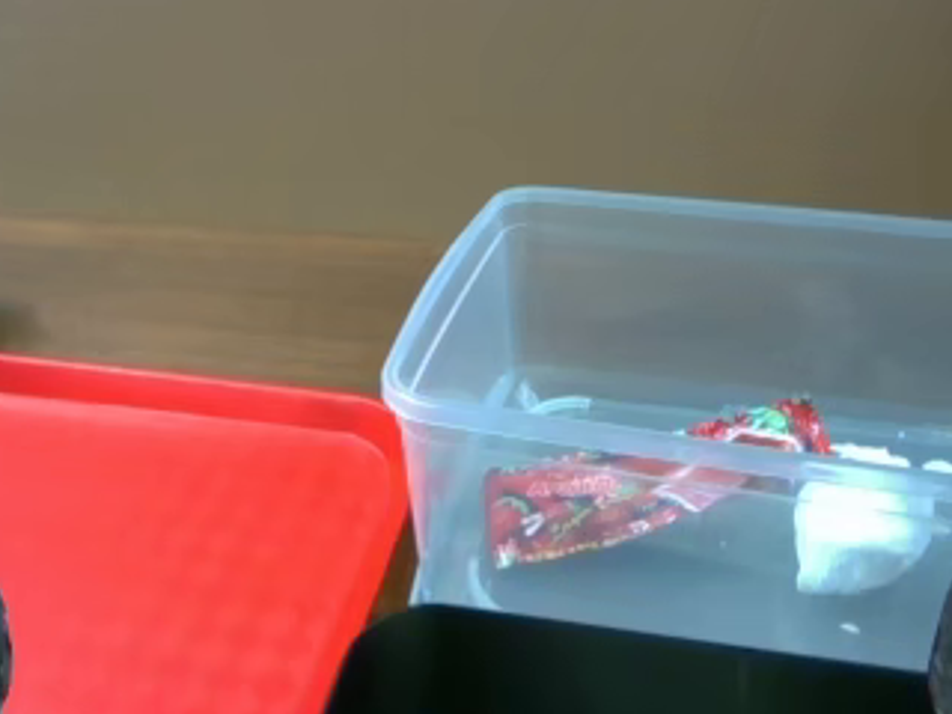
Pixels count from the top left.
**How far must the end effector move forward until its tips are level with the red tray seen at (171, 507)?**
That'd be 0.244 meters.

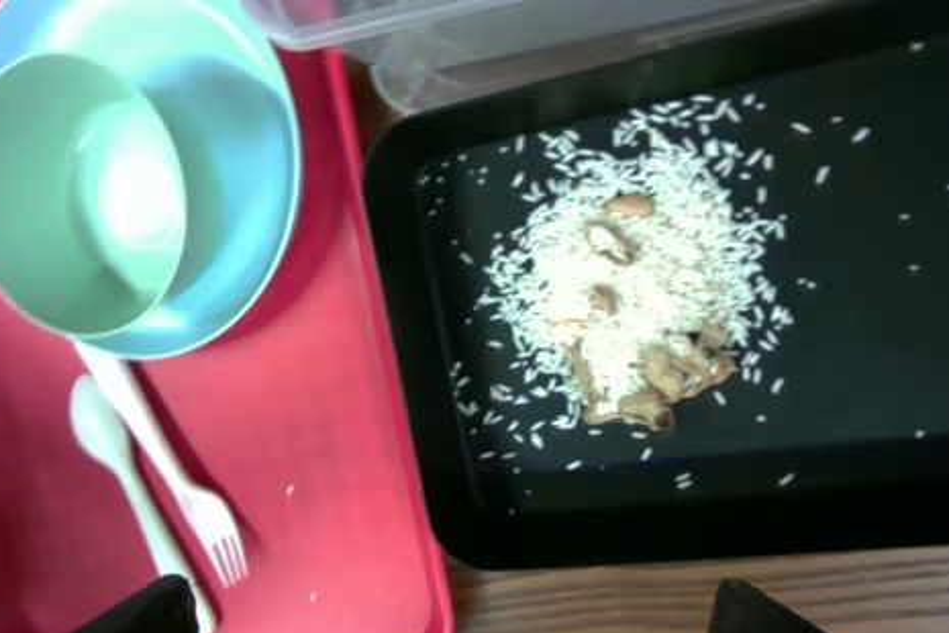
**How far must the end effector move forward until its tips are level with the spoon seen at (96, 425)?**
That'd be 0.238 meters.

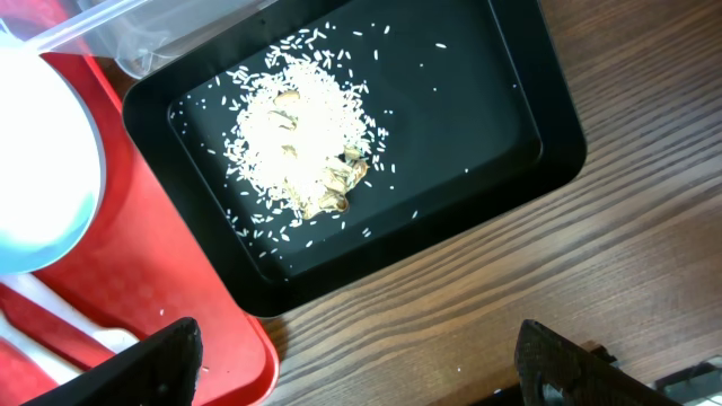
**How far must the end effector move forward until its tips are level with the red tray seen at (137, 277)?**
That'd be 0.178 meters.

